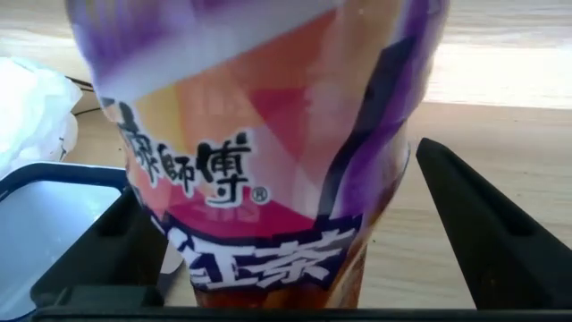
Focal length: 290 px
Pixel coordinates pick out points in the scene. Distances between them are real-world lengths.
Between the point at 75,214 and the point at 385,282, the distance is 17.7 cm.
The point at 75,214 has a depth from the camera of 14.6 cm.
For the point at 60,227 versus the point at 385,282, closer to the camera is the point at 60,227.
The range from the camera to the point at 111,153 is 31.4 cm.
